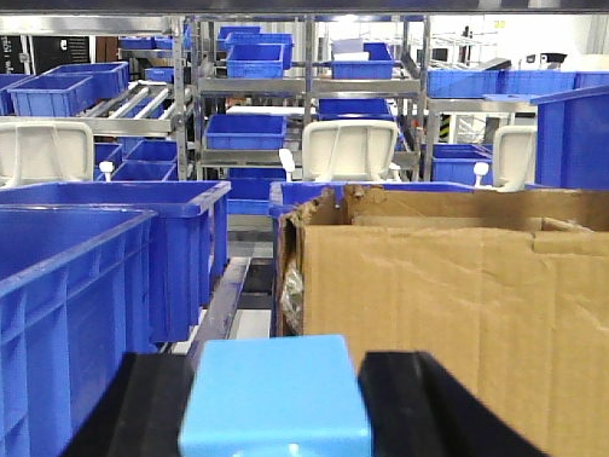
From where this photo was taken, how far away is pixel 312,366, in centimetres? In this image, the depth of pixel 312,366 is roughly 10.4cm.
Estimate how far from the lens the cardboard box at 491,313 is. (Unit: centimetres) The cardboard box at 491,313 appears at a camera distance of 35.4cm.
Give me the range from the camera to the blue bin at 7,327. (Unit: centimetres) Relative to the camera, the blue bin at 7,327 sits at a depth of 30.6cm.
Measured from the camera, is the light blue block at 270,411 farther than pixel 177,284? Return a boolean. False
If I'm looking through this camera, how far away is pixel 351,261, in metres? In this image, the depth of pixel 351,261 is roughly 0.359m.
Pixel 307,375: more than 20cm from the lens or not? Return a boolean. False
